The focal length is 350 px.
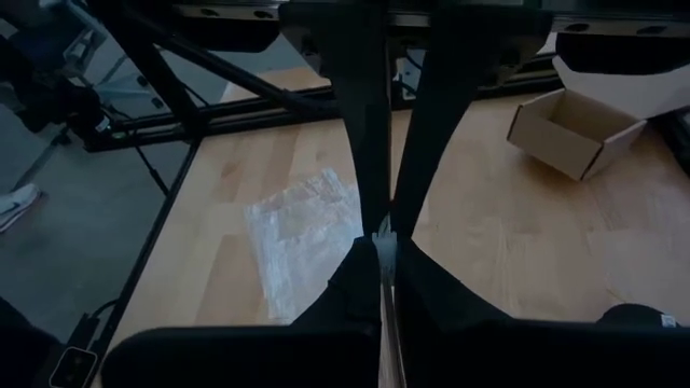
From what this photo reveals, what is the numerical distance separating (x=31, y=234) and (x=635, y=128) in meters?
2.34

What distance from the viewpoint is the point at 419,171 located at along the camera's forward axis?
0.346 ft

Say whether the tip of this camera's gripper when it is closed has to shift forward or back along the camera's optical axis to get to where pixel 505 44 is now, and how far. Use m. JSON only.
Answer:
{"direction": "back", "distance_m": 0.017}

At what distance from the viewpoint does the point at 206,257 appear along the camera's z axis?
498mm

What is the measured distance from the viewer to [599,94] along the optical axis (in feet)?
1.46

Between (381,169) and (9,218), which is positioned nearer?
(381,169)

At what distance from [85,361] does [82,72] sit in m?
2.06

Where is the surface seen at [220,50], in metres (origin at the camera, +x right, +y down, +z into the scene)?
(-0.055, -0.062, 0.149)

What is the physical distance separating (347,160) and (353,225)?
0.410 feet

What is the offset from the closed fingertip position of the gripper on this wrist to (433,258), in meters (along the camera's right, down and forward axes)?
(0.092, 0.057, 0.310)

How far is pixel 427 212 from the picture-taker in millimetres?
458

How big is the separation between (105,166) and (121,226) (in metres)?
0.53

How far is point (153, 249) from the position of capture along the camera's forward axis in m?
0.53

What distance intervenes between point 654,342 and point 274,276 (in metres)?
0.45

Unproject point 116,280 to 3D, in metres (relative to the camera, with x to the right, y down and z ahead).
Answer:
(-0.339, 0.125, 0.507)

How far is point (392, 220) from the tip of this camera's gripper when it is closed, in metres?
0.01

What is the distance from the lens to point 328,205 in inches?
19.63

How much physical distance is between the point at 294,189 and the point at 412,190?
0.44m

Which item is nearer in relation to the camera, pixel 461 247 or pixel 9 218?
pixel 461 247

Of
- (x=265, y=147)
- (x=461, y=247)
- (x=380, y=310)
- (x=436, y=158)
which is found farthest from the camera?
(x=265, y=147)

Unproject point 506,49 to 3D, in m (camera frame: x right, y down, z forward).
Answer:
(0.043, -0.040, 0.095)

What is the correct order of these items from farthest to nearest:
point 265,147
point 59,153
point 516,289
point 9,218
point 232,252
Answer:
point 59,153
point 9,218
point 265,147
point 232,252
point 516,289

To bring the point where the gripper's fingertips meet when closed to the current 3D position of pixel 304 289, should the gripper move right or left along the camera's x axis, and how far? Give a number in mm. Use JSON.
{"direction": "left", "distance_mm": 64}

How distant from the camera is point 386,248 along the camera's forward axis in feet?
0.31

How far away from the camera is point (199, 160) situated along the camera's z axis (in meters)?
0.64

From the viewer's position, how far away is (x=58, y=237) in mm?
1661
